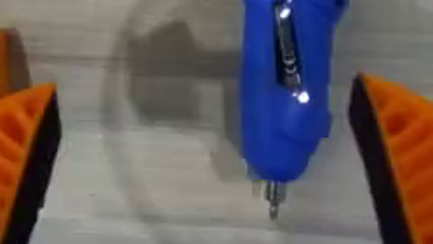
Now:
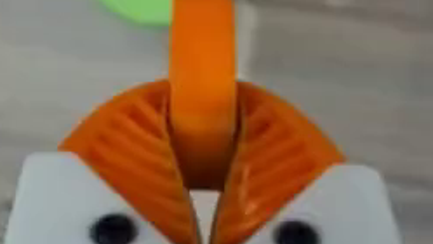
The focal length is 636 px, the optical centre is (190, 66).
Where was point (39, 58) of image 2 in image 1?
out of view
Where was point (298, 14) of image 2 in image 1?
[33, 66]
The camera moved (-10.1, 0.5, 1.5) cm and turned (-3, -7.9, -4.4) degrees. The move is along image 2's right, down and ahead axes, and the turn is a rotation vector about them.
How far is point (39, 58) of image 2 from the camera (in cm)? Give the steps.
Match in image 1: out of view, so can't triangulate
Depth: about 40.1 cm
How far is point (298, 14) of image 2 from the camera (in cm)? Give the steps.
Match in image 1: (33, 66)
Lens distortion: small
Without the rotation = (33, 66) rotated by (3, 7.9, 4.4) degrees = (125, 25)
Disparity in x = 125 - 298 = -173 px
Pixels from centre = 125 - 190 = -65 px
Depth = (focal length * move right - pixels from centre * move ahead) / disparity = (636 * (-10.1) - (-65) * 1.5) / (-173) = (-6423.6 - (-97.5)) / (-173) = -6326.1 / (-173) = 36.6 cm
